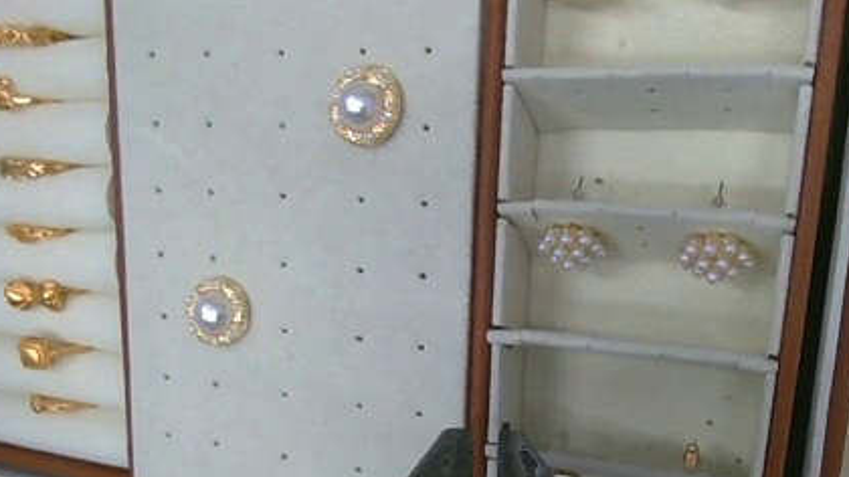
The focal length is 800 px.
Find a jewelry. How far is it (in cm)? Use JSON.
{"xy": [366, 100], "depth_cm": 15.4}
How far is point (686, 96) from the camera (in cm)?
14.1
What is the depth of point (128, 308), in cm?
18.8
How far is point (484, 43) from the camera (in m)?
0.147
